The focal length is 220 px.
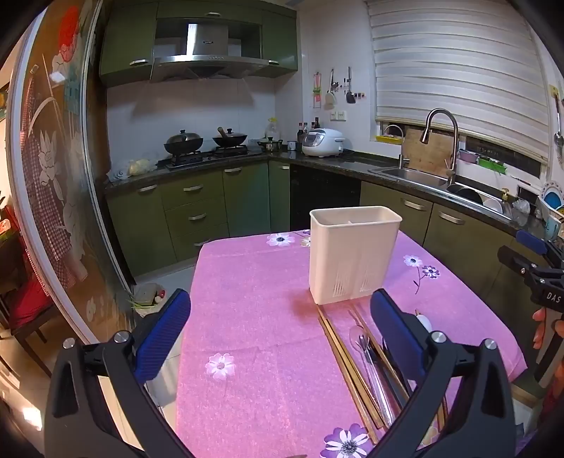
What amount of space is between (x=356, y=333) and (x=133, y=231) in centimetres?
150.5

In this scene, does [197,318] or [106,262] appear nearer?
[197,318]

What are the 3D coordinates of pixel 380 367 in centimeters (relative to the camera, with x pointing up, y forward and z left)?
(-19.1, 23.6, -14.1)

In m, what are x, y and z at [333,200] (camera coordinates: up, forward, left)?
(0.179, 1.251, -0.322)

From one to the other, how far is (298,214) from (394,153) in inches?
33.80

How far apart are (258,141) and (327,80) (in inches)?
34.40

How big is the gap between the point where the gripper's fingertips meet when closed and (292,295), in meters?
0.27

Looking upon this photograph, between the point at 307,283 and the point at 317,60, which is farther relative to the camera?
the point at 317,60

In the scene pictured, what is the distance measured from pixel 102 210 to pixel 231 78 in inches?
65.87

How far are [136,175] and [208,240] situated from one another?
766mm

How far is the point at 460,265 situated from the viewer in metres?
0.69

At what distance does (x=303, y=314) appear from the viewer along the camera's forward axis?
0.34 metres

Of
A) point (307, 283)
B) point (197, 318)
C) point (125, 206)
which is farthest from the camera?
point (125, 206)

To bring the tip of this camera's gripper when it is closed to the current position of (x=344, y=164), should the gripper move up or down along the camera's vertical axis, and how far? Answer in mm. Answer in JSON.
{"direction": "up", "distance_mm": 444}

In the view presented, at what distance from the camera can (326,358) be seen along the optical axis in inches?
10.44

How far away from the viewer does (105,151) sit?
4.146ft

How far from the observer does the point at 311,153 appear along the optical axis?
1.46 m

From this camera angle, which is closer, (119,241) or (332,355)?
(332,355)

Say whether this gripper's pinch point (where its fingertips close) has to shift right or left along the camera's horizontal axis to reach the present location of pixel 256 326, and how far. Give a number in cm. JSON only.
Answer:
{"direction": "left", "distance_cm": 3.7}

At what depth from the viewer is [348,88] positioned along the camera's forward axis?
4.726 feet

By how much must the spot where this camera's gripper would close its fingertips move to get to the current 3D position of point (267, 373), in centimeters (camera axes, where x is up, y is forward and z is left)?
(-15.6, 11.5, 1.6)

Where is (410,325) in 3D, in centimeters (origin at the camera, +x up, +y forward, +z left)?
(-3.7, 6.8, -5.1)

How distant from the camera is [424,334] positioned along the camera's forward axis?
0.06 m

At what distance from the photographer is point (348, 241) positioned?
303mm

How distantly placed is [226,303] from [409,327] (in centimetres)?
34.7

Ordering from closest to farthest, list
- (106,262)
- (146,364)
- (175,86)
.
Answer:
(146,364), (106,262), (175,86)

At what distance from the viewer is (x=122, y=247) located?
4.081 ft
